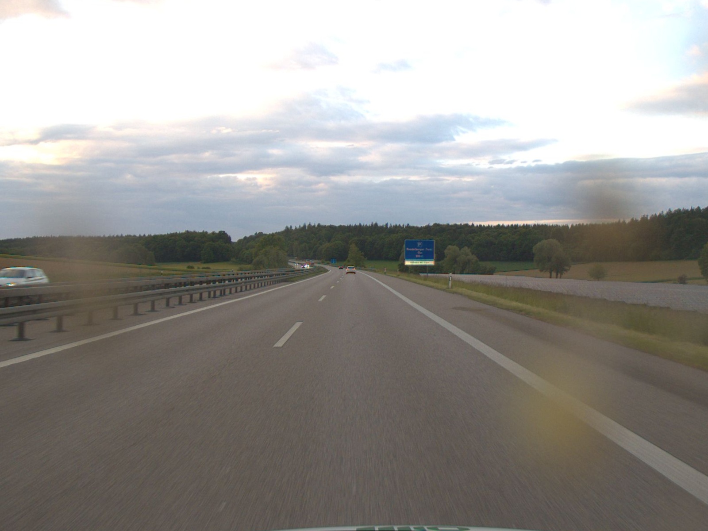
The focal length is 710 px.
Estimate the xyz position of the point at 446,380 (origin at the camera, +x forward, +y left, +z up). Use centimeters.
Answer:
(952, -123, -146)

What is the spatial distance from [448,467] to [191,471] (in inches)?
75.7

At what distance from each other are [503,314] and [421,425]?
51.3ft

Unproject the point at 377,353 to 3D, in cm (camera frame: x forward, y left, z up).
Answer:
(1237, -41, -146)

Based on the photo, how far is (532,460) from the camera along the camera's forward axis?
564 cm

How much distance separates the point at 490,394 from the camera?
8.56 metres

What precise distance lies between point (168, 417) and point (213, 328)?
1014 cm

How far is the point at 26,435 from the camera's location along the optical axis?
6.51 metres

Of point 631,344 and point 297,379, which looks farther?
point 631,344

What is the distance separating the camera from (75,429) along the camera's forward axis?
672 centimetres

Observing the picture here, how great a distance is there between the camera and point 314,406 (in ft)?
25.7

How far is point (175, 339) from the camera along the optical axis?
48.9 ft

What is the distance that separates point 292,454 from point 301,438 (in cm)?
46

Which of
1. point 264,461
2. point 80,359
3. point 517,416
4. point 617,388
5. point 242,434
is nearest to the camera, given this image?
point 264,461

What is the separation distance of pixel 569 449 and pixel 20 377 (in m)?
7.34

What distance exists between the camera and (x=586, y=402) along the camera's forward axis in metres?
8.02

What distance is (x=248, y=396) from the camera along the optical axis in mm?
8360

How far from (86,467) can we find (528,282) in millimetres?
27735

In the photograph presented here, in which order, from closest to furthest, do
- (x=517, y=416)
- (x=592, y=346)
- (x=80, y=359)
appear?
(x=517, y=416) → (x=80, y=359) → (x=592, y=346)

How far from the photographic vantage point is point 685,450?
594 centimetres

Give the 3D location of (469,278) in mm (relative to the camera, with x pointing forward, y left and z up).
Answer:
(47893, -7795, -855)

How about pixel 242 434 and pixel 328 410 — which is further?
pixel 328 410

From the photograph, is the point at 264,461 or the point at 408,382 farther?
the point at 408,382
